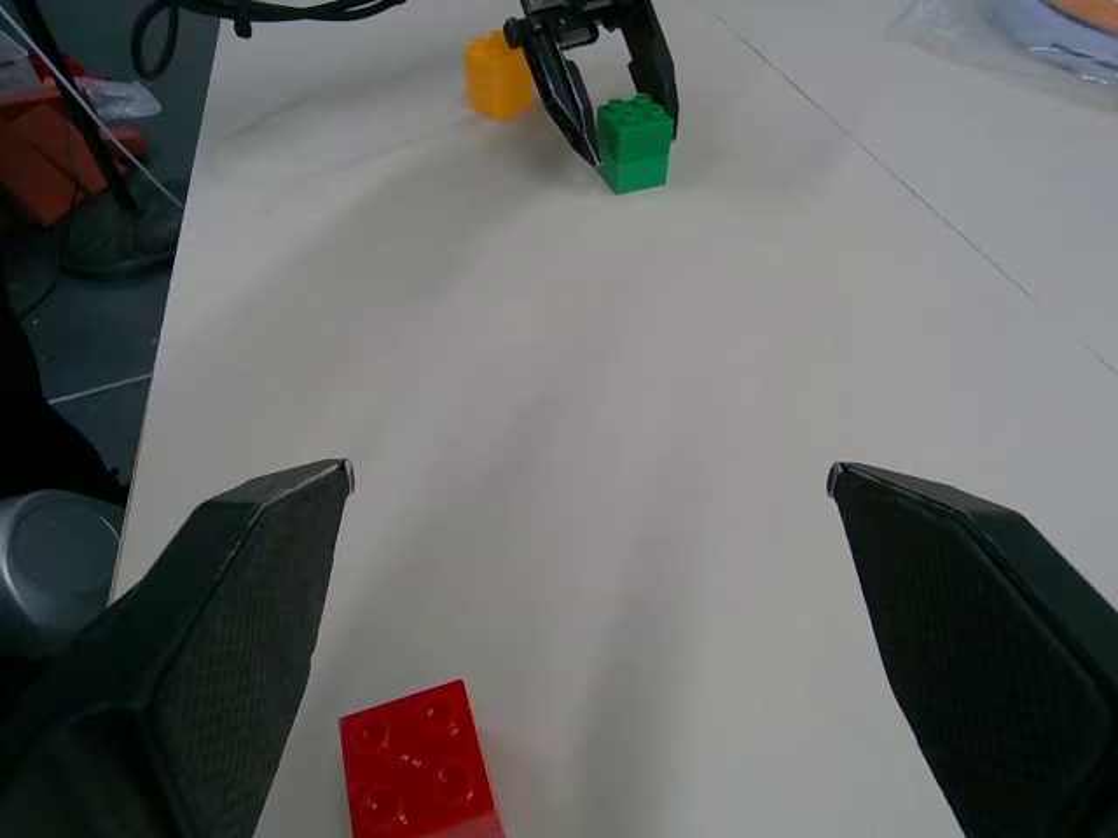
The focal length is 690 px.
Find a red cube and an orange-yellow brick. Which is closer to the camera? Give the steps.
Red cube: at (416, 784), depth: about 15.2 cm
Orange-yellow brick: at (498, 77), depth: about 40.7 cm
Comparison: 15.2 < 40.7
Closer: red cube
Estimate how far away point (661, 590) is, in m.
0.22
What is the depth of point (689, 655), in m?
0.20
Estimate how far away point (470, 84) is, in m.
0.43
